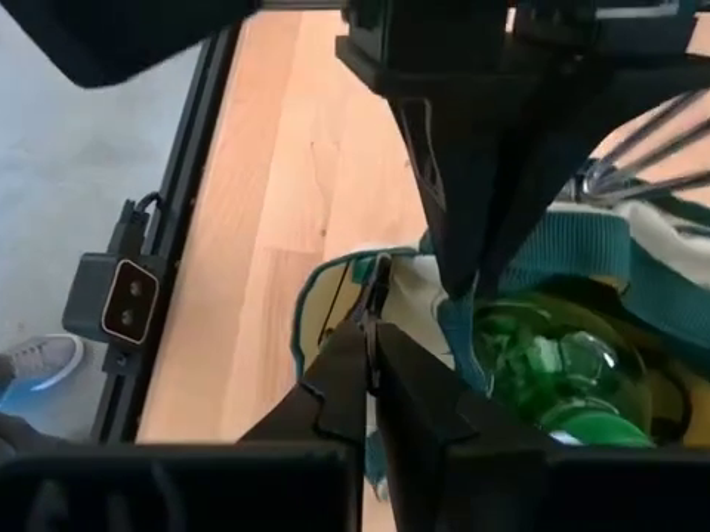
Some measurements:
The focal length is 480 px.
Q1. Depth-wise, which is further back, the point at column 312, row 155 or the point at column 583, row 308?
A1. the point at column 312, row 155

Q2. distance camera the point at column 67, row 241
A2. about 126.1 cm

Q3. Measure how far the point at column 67, row 241 and the point at column 303, row 89 are from each other.
A3. about 117.1 cm

